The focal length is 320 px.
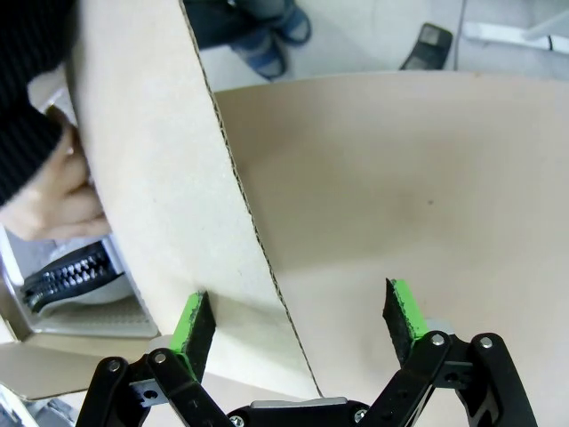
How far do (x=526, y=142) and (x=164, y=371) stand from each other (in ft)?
0.852

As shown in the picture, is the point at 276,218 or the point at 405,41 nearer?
the point at 276,218

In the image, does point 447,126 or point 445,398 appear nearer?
point 447,126

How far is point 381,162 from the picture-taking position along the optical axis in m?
0.226

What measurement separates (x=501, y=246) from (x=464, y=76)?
0.435 ft

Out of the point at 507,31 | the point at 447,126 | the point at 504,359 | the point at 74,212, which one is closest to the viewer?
the point at 504,359

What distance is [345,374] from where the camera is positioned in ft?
0.955

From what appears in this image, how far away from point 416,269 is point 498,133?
0.123 m

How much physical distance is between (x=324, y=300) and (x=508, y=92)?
0.224 m

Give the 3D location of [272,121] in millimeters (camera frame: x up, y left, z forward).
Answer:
(77, 10, 241)

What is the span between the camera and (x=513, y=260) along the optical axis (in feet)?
0.698

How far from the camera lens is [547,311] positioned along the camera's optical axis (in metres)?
0.212

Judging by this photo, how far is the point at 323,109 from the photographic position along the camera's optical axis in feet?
0.746

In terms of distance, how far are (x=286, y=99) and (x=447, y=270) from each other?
183 mm

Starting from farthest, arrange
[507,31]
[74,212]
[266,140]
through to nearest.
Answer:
[507,31] > [266,140] > [74,212]

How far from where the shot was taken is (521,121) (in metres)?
0.184

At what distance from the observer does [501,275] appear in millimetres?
219

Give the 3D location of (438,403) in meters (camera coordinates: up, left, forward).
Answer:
(-0.188, -0.158, 0.270)

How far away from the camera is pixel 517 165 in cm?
19.4

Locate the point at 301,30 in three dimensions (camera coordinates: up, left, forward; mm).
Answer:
(636, -56, 954)

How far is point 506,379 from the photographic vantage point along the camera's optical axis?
2.78 inches

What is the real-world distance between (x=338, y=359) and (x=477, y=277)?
0.490 feet

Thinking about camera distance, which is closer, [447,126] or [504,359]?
[504,359]
